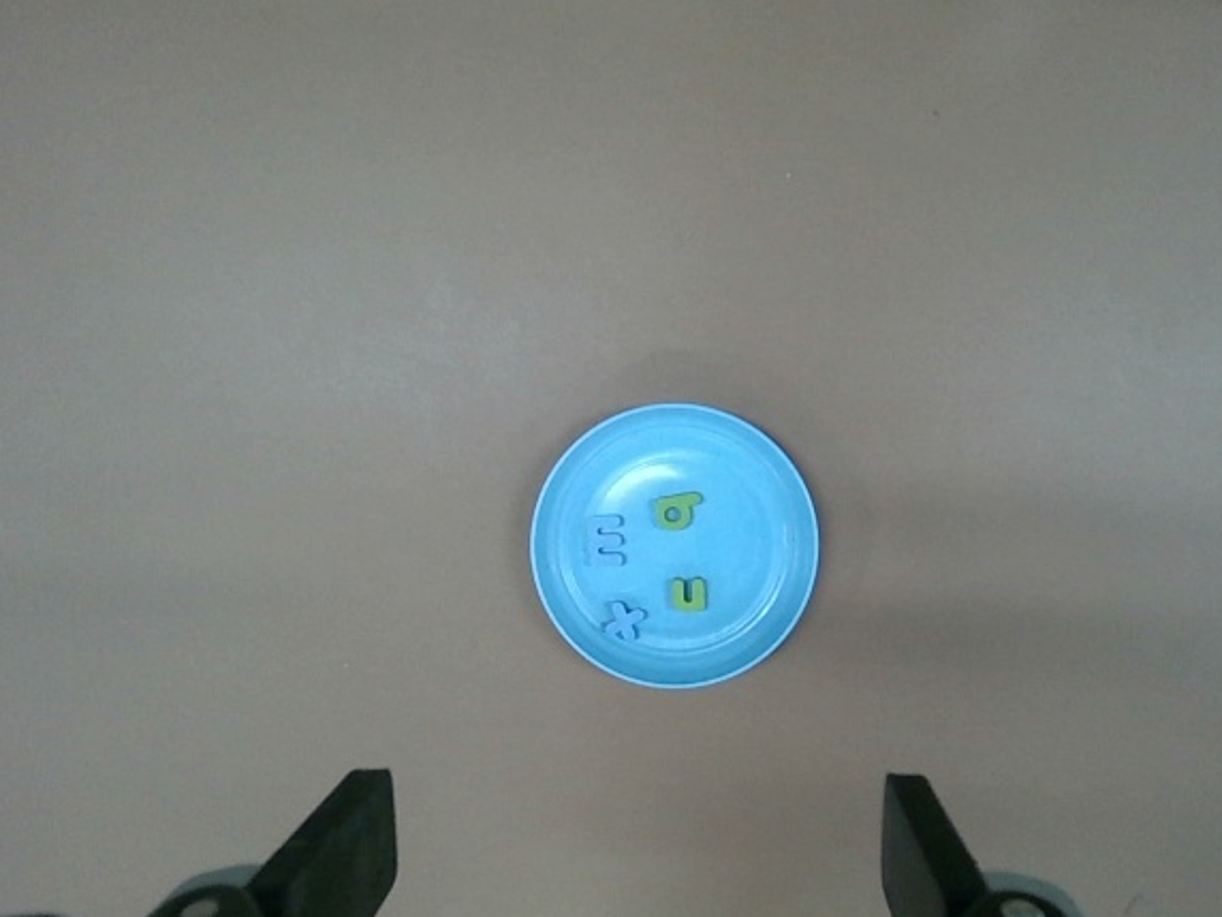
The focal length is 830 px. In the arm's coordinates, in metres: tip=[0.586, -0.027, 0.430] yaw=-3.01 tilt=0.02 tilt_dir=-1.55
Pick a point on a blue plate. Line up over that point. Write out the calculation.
Blue plate: at (676, 518)
Where the gripper would land: (676, 553)
Error right in the picture ~ 0.000 m
Error up in the picture ~ 0.025 m
Picture right, in the arm's axes = (cos(yaw), sin(yaw)) = (cos(-3.01), sin(-3.01)) = (-0.991, -0.131)
Picture up, in the arm's axes = (-sin(yaw), cos(yaw)) = (0.131, -0.991)
Move = error right * picture right + error up * picture up = 0.000 * (-0.991, -0.131) + 0.025 * (0.131, -0.991) = (0.003, -0.025) m
Goal = tip + move = (0.586, -0.027) + (0.003, -0.025) = (0.589, -0.052) m
Distance to move = sqrt(0.003**2 + (-0.025)**2) = 0.025 m
Lined up before moving (within 0.02 m)? 0.025 >= 0.02, so no
